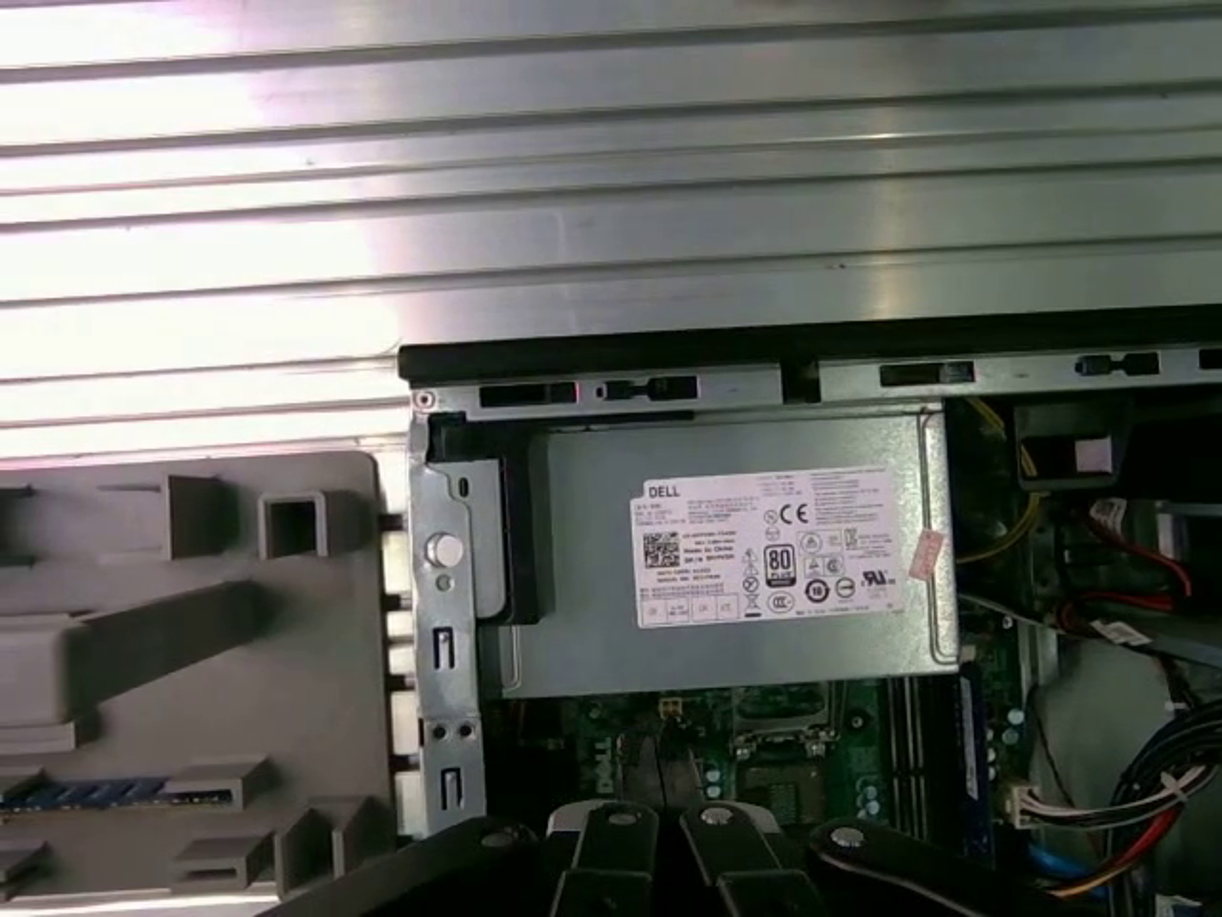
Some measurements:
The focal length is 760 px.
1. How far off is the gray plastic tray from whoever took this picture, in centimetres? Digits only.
37
